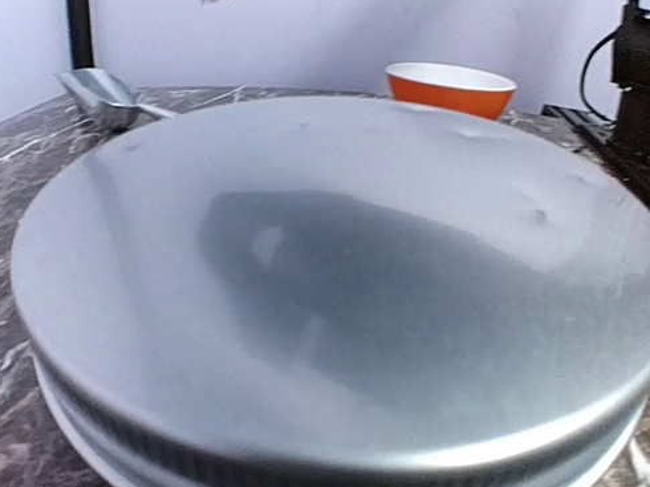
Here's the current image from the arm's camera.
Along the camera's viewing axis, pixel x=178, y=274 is 5.1 cm out.
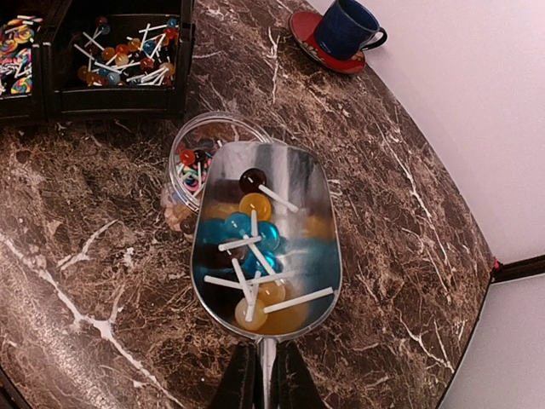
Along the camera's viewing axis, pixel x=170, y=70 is 24.4 cm out.
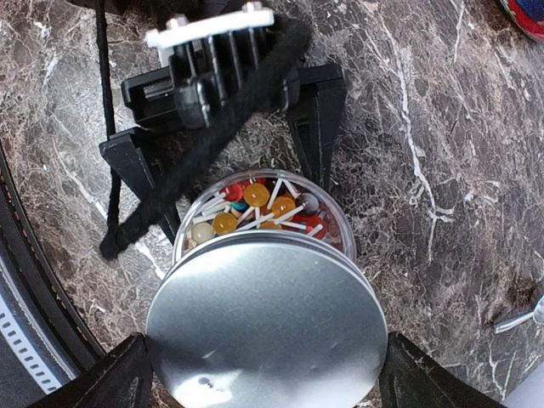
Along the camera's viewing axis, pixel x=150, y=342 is 8.6 cm out.
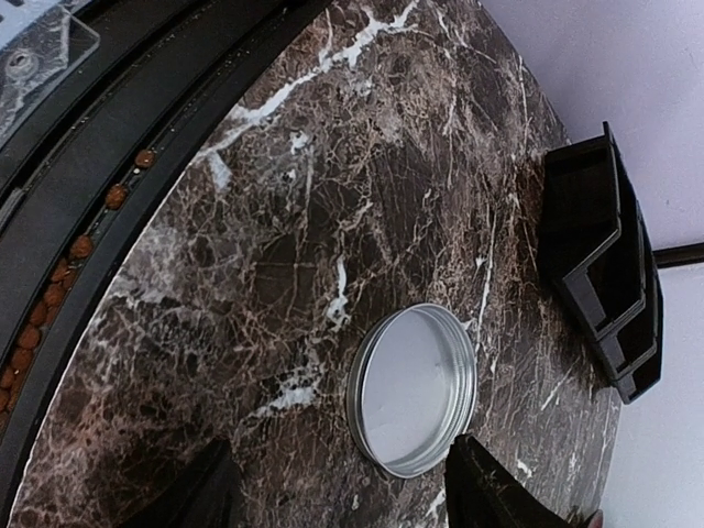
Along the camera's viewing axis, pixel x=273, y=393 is 13.8 cm out.
